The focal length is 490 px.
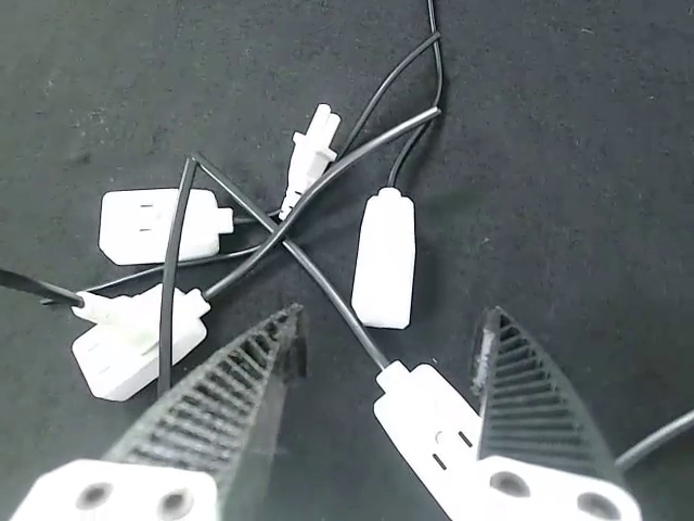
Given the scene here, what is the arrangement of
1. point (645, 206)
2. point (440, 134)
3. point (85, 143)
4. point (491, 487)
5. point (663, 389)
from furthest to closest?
point (85, 143) → point (440, 134) → point (645, 206) → point (663, 389) → point (491, 487)

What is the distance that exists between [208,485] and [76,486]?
1.9 centimetres

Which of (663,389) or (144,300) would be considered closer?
(663,389)

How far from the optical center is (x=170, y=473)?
7.7 cm

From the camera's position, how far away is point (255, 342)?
112 mm

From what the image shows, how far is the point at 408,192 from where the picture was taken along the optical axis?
0.724ft

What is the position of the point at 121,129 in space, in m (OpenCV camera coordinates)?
(-0.117, -0.066, 0.265)

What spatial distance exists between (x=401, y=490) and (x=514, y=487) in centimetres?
12.0

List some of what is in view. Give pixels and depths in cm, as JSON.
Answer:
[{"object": "long socket", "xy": [385, 258], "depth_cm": 18.7}]

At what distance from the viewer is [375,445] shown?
191 millimetres

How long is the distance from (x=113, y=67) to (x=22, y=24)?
0.085 metres

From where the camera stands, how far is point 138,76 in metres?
0.274

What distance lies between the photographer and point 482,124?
0.736ft

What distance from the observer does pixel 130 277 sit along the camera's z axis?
235 millimetres

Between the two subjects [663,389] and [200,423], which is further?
[663,389]

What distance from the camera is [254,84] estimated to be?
25.7 centimetres

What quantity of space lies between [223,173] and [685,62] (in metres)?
0.215

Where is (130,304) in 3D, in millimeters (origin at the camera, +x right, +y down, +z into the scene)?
(-87, 21, 205)
